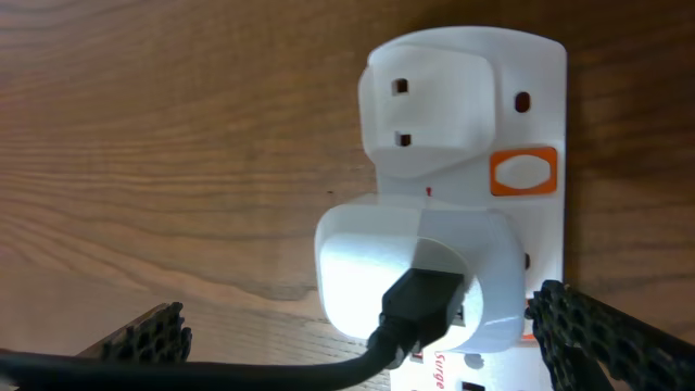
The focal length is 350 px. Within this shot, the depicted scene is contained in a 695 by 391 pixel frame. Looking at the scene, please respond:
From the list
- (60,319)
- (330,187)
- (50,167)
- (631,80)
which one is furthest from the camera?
(60,319)

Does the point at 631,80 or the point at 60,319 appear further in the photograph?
the point at 60,319

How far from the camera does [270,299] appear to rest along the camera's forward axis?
211 mm

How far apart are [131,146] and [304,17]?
0.16m

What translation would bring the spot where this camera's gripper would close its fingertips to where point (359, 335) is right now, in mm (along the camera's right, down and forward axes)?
(6, 14, 28)

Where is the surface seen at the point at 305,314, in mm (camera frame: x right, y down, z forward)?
(-22, 69, 202)

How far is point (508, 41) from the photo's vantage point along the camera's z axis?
11.3cm

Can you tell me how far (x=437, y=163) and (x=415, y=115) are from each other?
0.02 metres

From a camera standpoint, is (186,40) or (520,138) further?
(186,40)

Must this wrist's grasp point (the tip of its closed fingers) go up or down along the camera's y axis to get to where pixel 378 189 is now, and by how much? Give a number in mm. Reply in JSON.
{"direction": "up", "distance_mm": 37}

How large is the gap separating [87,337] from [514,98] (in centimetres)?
39.4

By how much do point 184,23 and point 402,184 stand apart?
16.2 cm

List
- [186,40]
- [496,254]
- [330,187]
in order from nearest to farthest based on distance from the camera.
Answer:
[496,254] → [330,187] → [186,40]

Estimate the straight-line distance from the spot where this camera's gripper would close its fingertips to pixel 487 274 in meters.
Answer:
0.04

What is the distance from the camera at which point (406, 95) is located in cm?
12.7

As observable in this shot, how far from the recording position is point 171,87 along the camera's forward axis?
0.21 m

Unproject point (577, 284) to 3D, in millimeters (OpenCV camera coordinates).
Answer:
(92, 36, 138)

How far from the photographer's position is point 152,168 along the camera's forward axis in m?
0.24

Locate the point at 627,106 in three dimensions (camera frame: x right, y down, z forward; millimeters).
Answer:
(98, -30, 121)

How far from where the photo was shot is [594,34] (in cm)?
12.1

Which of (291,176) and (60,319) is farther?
(60,319)

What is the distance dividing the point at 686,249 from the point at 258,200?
0.19 m

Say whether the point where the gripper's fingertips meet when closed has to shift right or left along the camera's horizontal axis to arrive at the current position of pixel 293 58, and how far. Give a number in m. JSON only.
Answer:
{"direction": "left", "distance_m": 0.025}

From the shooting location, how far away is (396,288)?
0.09 m

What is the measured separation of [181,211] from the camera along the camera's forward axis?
23.2 centimetres

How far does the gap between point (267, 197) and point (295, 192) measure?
0.02 meters

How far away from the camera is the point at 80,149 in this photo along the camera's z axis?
0.887 feet
